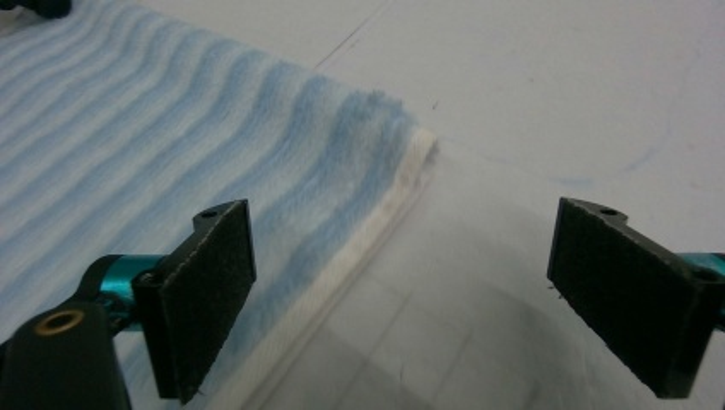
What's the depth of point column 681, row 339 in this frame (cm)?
Looks like 6.1cm.

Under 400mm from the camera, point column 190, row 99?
Yes

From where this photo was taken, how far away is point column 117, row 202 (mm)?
Point column 117, row 202 sits about 143mm away.

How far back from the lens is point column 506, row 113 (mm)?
Roughly 141mm.

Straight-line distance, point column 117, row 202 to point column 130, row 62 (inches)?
Approximately 3.6in.

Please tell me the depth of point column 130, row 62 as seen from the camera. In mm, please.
Its depth is about 192mm.

